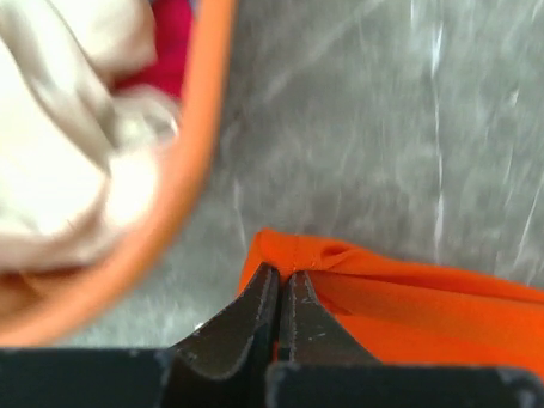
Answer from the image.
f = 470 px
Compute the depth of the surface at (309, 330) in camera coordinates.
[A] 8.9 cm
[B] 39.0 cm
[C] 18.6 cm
[A]
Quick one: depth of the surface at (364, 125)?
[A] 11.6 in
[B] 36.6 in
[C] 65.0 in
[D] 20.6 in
[A]
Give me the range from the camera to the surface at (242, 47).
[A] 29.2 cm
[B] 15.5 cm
[A]
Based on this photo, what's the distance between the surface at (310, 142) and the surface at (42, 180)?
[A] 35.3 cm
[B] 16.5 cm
[B]
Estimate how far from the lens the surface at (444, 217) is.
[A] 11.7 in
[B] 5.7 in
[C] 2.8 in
[A]
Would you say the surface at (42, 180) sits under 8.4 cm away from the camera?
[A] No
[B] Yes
[A]
